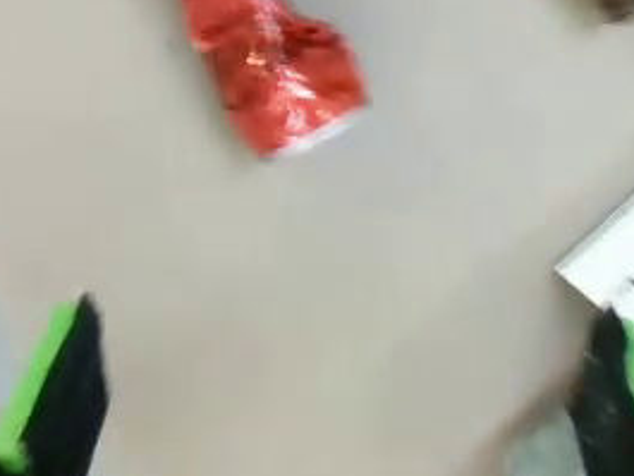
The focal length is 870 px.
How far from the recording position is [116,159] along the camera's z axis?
0.37 metres

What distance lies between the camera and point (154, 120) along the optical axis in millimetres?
369

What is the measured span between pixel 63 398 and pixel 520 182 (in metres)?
0.30

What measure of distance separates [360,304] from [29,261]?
148mm

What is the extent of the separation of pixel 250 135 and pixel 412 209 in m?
0.09

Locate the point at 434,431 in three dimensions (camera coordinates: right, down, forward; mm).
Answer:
(55, 91, 399)

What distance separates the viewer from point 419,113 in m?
0.38

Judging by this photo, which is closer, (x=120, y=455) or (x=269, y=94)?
(x=269, y=94)

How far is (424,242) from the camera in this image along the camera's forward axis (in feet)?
1.28

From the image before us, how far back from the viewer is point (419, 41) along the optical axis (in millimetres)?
379

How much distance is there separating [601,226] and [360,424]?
14.6cm

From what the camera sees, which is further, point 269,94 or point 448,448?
point 448,448

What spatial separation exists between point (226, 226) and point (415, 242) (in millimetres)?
85

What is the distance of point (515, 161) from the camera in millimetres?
390

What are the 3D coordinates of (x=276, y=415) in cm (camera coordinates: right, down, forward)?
(-1.8, 8.1, 39.0)

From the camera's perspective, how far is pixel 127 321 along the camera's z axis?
1.238 feet

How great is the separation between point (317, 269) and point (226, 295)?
42mm

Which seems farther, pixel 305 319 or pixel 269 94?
pixel 305 319

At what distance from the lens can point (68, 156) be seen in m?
0.37

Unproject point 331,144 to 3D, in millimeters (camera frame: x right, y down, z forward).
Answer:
(6, -41, 379)

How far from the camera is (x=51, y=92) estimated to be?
0.36m
